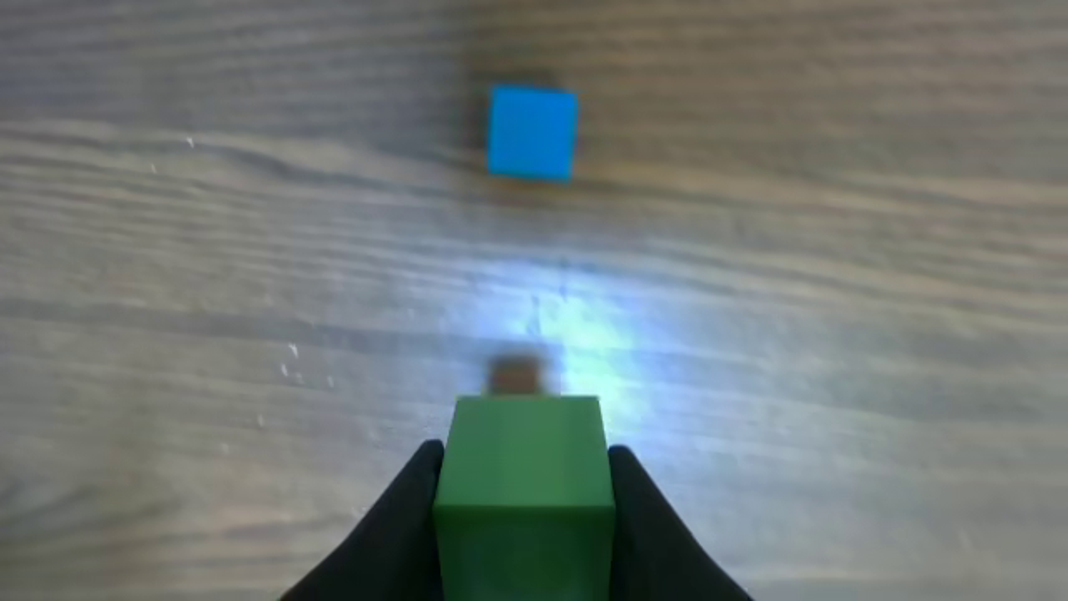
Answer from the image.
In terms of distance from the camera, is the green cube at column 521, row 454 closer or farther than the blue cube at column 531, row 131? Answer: closer
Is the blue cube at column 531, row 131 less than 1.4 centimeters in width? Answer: no
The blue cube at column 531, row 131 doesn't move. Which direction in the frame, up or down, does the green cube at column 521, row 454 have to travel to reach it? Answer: up
